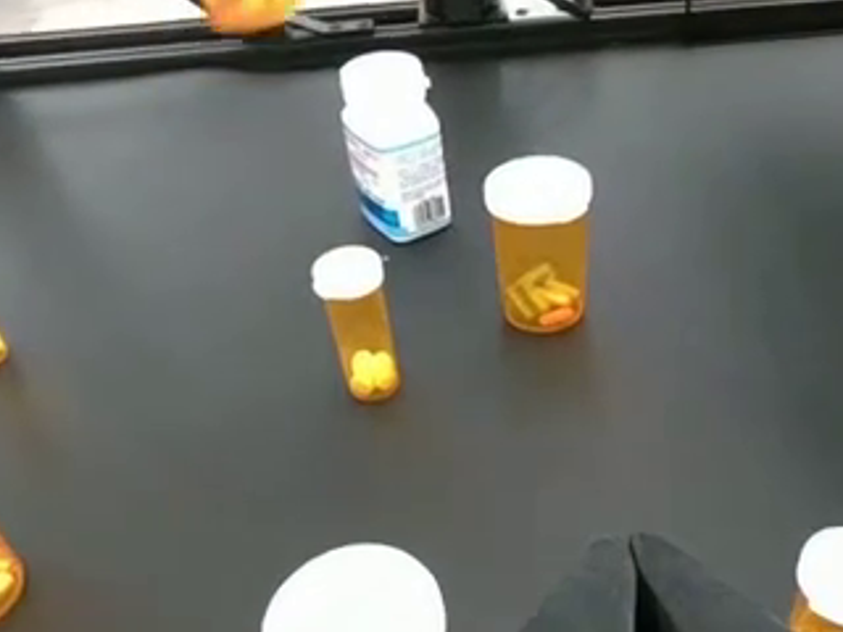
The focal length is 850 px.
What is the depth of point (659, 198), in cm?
47.8
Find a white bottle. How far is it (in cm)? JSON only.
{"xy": [393, 135], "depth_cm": 41.3}
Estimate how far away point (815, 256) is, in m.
0.432
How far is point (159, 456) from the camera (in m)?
0.349
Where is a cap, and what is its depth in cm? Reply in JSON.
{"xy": [354, 622], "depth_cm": 21.6}
